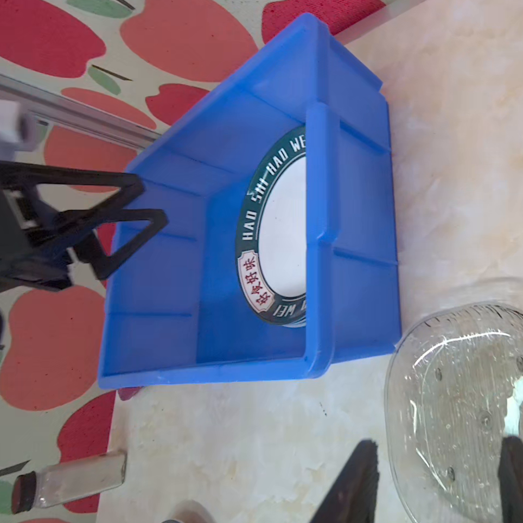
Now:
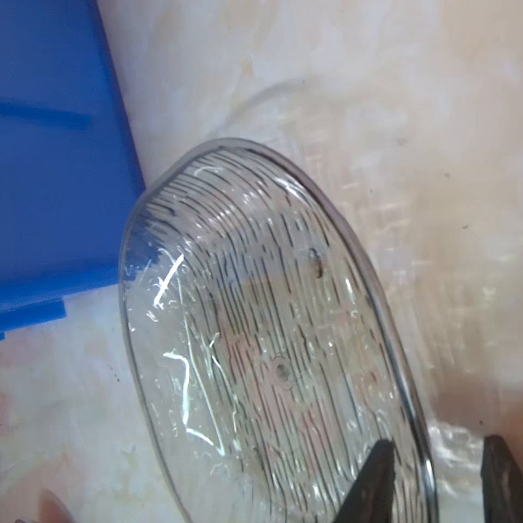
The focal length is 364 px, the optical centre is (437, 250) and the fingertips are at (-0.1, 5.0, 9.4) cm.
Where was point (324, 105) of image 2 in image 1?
out of view
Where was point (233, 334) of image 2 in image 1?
[450, 394]
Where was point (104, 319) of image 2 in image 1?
[331, 372]
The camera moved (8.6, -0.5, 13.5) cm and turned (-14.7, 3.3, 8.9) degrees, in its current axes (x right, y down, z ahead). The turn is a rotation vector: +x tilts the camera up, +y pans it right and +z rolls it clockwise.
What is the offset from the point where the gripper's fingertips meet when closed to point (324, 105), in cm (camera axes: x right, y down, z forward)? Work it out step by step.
Same point in image 1: out of view, so can't triangulate
Estimated depth ≈ 10.8 cm
Right of the camera ≈ -3.3 cm
Down from the camera ≈ -4.0 cm
Offset = (right, down, depth) − fingertips = (-3.3, -4.0, 10.8) − (-0.1, 5.0, 9.4) = (-3.2, -9.0, 1.4) cm
Would closing now pinch that exact spot? no
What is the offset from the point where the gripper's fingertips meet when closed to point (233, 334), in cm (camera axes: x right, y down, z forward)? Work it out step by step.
Same point in image 1: (450, 394)
Lens distortion: small
With the camera's turn undone = (450, 394) rotated by (14.7, -3.3, -8.9) degrees = (443, 292)
Parallax in x = 443 − 233 = 210 px
Pixels from centre = 443 − 437 = 6 px
Depth = (focal length × move right − pixels from centre × move ahead) ÷ parallax = (364 × 8.6 − 6 × 13.5) ÷ 210 = (3130.4 − 81) ÷ 210 = 3049.4 ÷ 210 = 14.5 cm
Right of the camera ≈ -8.2 cm
Down from the camera ≈ 3.1 cm
Offset = (right, down, depth) − fingertips = (-8.2, 3.1, 14.5) − (-0.1, 5.0, 9.4) = (-8.1, -1.9, 5.1) cm
Would closing now pinch that exact spot? no
